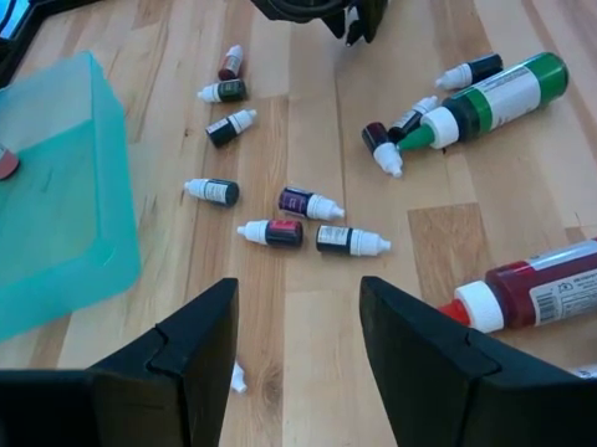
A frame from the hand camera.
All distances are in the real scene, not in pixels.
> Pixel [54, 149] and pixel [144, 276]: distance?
My estimate is 22.0 cm.
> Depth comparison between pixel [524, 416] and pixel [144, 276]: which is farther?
Pixel [144, 276] is more distant.
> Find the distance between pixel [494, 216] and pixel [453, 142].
6.2 cm or so.
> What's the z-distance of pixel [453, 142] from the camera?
I'd say 30.1 cm.
